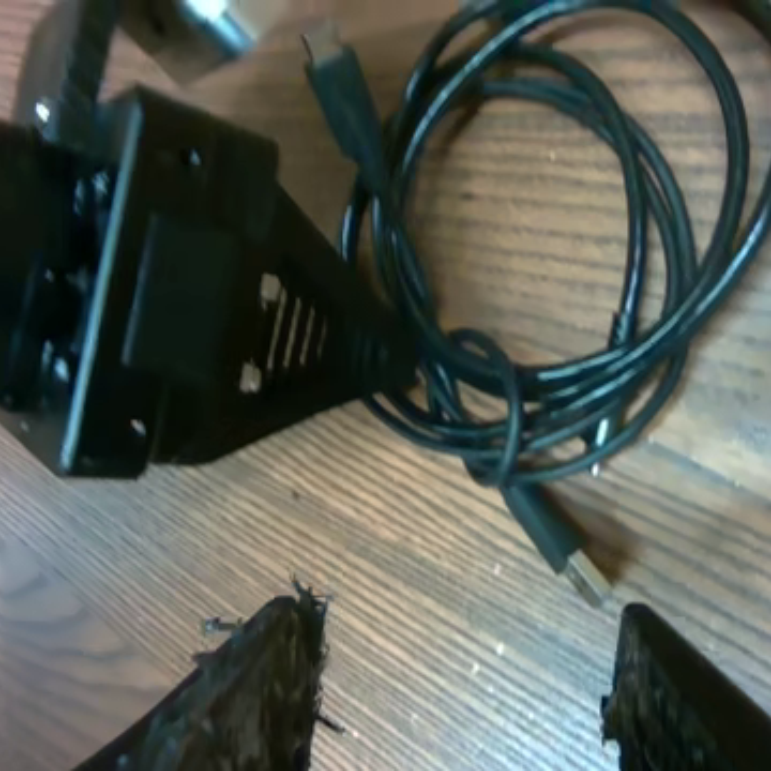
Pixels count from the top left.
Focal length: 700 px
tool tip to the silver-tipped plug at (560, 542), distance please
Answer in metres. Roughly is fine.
Measured at the fingertips, my distance to the silver-tipped plug at (560, 542) is 0.10 m.
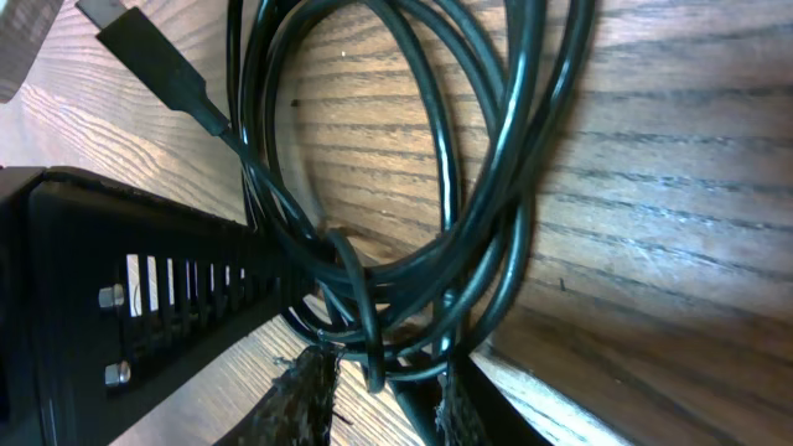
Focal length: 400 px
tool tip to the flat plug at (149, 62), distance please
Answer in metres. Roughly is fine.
Measured at the fingertips, my distance to the flat plug at (149, 62) is 0.10 m.
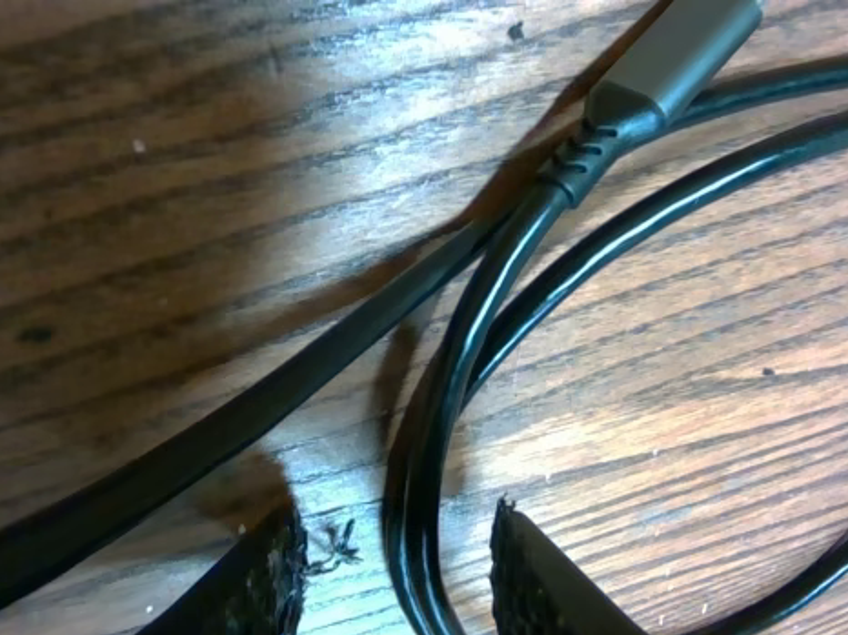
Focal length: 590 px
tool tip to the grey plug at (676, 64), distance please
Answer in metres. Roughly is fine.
Measured at the fingertips, my distance to the grey plug at (676, 64) is 0.08 m.
